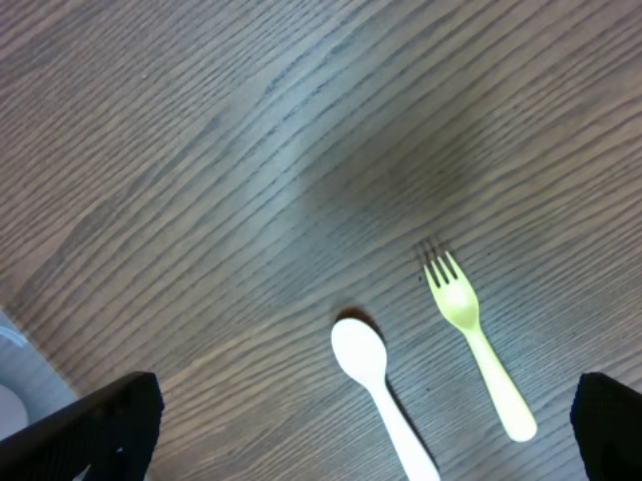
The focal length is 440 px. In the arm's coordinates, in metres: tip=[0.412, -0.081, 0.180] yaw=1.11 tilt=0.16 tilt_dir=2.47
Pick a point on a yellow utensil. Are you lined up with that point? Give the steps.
Yellow utensil: pixel (454, 294)
Going straight down, the gripper lands at: (352, 215)
Gap right in the picture ≈ 0.066 m
Gap up in the picture ≈ -0.052 m
Picture right, in the arm's axes = (cos(yaw), sin(yaw)) = (cos(1.11), sin(1.11)) = (0.445, 0.896)
Picture up, in the arm's axes = (-sin(yaw), cos(yaw)) = (-0.896, 0.445)
Move = gap right * picture right + gap up * picture up = 0.066 * (0.445, 0.896) + (-0.052) * (-0.896, 0.445) = (0.076, 0.036) m
Goal = tip + move = (0.412, -0.081) + (0.076, 0.036) = (0.488, -0.045) m
Length of the move = sqrt(0.076^2 + 0.036^2) = 0.084 m
Lined up (within 0.02 m)? 0.084 >= 0.02, so no
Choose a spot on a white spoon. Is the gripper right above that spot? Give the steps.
White spoon: pixel (356, 341)
Going straight down, the gripper lands at: (352, 215)
Gap right in the picture ≈ 0.002 m
Gap up in the picture ≈ -0.086 m
Picture right, in the arm's axes = (cos(yaw), sin(yaw)) = (cos(1.11), sin(1.11)) = (0.445, 0.896)
Picture up, in the arm's axes = (-sin(yaw), cos(yaw)) = (-0.896, 0.445)
Move = gap right * picture right + gap up * picture up = 0.002 * (0.445, 0.896) + (-0.086) * (-0.896, 0.445) = (0.078, -0.036) m
Goal = tip + move = (0.412, -0.081) + (0.078, -0.036) = (0.490, -0.117) m
Length of the move = sqrt(0.078^2 + (-0.036)^2) = 0.086 m
Lined up (within 0.02 m)? 0.086 >= 0.02, so no
